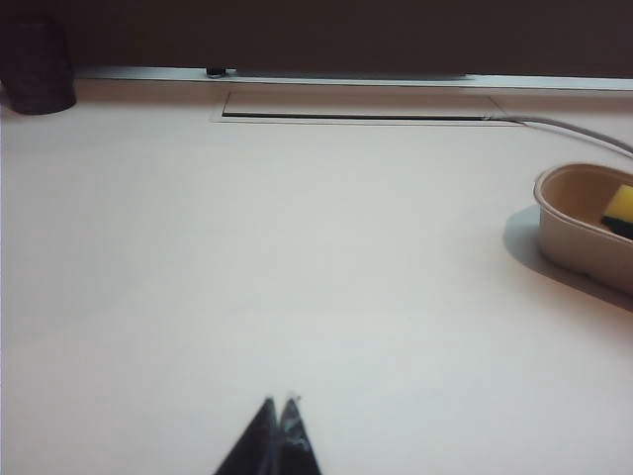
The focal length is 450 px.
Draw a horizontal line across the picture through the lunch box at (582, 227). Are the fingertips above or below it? below
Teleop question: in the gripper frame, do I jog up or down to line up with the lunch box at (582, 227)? down
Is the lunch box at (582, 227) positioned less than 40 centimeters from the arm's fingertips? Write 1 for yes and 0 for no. 1
